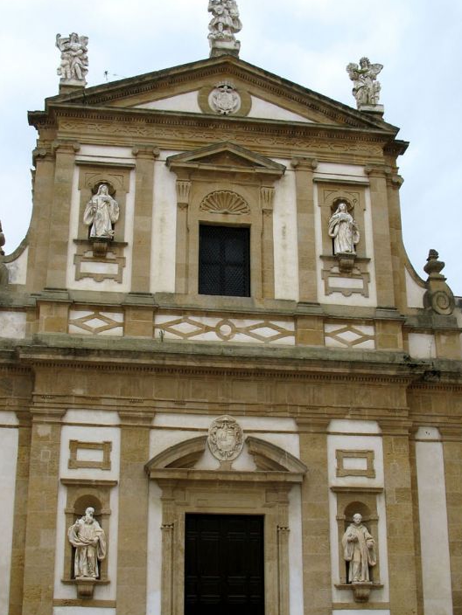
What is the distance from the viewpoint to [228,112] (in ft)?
67.2

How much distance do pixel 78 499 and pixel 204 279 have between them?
16.8ft

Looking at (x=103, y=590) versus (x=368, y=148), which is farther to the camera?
(x=368, y=148)

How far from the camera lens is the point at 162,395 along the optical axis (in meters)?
17.8

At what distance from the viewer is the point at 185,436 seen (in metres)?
17.6

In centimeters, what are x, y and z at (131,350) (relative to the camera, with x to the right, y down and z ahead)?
(-184, 80, 1766)

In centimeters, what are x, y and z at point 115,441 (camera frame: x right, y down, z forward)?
(-211, 247, 1744)

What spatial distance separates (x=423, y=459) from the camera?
1865cm

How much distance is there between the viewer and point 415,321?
19.8 m

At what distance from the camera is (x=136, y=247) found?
18.9 meters

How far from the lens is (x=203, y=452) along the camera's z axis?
17.5 meters

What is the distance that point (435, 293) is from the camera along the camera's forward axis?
65.8 feet

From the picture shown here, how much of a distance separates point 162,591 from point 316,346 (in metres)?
5.50

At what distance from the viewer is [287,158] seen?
2022 cm

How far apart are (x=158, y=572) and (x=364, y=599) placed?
12.3 ft

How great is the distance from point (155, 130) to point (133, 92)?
3.19 feet

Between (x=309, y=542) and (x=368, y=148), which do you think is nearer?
(x=309, y=542)

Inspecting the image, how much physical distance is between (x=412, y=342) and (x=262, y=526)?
5.10 metres

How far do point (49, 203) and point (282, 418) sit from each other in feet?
21.3

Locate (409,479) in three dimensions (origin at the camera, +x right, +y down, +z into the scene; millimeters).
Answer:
(3373, 3255, 17852)
